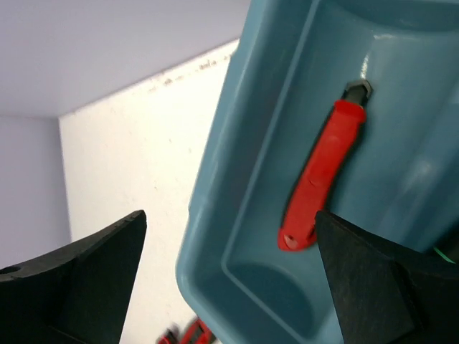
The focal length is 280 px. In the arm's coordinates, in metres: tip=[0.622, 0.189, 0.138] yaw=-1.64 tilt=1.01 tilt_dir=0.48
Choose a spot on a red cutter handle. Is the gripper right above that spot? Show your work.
Red cutter handle: pixel (297, 233)
Where the gripper would land: (314, 197)
Error right in the image ≈ -0.016 m
Error up in the image ≈ -0.032 m
Image right, in the arm's axes = (cos(yaw), sin(yaw)) = (cos(-1.64), sin(-1.64)) = (-0.069, -0.998)
Image up, in the arm's axes = (-sin(yaw), cos(yaw)) = (0.998, -0.069)
Move = error right × image right + error up × image up = -0.016 × (-0.069, -0.998) + (-0.032) × (0.998, -0.069) = (-0.031, 0.018) m
Target = tip + move = (0.622, 0.189) + (-0.031, 0.018) = (0.591, 0.207) m
Length of the move = √((-0.031)² + 0.018²) = 0.036 m
Lined up (within 0.02 m)? 0.036 ≥ 0.02, so no
